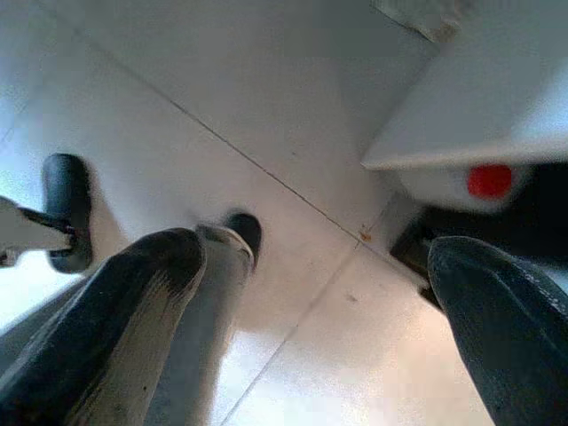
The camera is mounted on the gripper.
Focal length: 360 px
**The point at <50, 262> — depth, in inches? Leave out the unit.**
21.9

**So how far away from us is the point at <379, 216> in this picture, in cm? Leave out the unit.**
60.5

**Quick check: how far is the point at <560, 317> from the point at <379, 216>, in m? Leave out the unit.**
0.556

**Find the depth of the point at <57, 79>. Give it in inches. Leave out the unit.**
21.7

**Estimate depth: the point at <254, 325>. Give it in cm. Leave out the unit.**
62.6

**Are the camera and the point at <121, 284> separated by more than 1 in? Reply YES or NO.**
YES

